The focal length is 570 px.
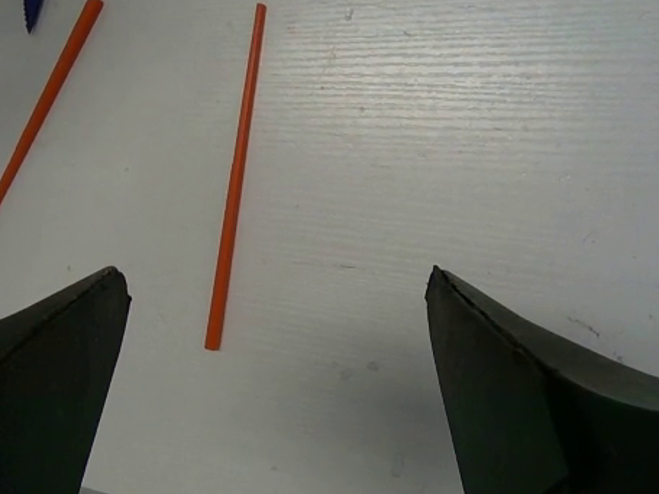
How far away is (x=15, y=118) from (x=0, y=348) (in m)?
0.301

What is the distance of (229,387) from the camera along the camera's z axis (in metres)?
0.315

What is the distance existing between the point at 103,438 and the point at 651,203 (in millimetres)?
320

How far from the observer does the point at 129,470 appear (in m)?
0.336

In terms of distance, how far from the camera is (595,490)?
6.9 centimetres

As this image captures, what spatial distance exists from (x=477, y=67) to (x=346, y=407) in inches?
7.18

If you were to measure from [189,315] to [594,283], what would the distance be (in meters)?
0.208

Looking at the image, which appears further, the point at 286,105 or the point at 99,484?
the point at 99,484

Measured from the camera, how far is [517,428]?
0.092m

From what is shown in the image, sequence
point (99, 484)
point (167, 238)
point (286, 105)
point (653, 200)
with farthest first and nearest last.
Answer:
point (99, 484), point (167, 238), point (286, 105), point (653, 200)

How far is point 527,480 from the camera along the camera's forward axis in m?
0.088

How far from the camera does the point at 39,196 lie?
0.336 metres

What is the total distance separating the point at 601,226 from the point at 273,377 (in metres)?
0.179

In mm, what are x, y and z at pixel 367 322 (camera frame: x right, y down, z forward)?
(19, 38, 293)

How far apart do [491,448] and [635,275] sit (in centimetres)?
19.3

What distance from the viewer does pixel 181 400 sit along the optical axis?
1.060ft

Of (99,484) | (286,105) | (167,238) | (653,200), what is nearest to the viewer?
(653,200)

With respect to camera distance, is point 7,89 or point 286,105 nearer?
point 286,105

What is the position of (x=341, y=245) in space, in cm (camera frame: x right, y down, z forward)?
(0.6, -0.1, 29.3)

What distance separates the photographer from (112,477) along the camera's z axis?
1.113ft

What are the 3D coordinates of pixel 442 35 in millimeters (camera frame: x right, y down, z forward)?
(55, -103, 273)

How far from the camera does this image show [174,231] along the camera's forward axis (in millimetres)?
315
